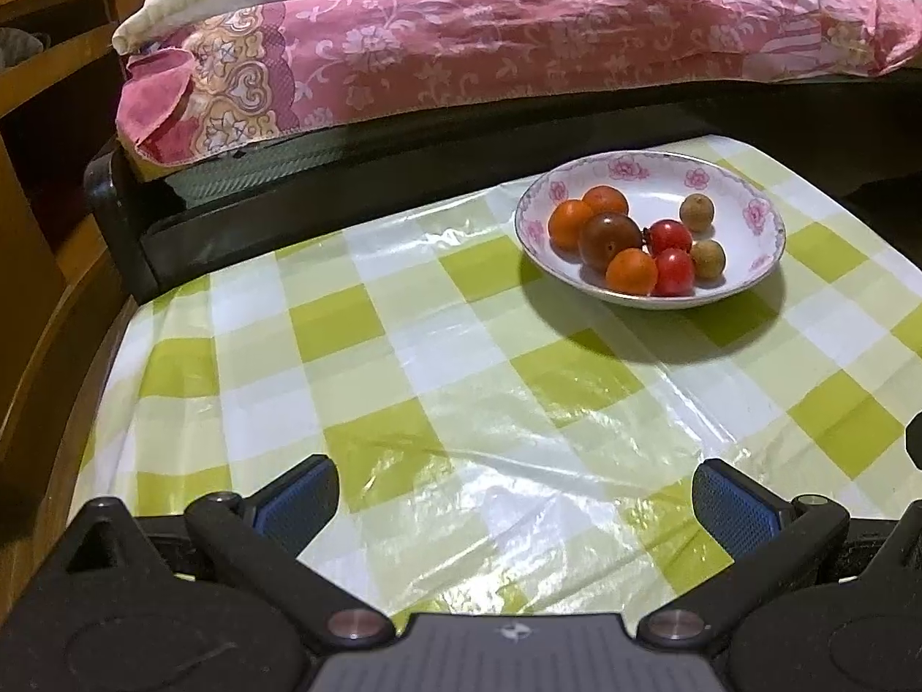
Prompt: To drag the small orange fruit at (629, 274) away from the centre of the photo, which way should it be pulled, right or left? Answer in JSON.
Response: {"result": "right"}

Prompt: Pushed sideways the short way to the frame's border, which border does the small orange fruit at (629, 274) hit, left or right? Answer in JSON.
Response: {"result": "right"}

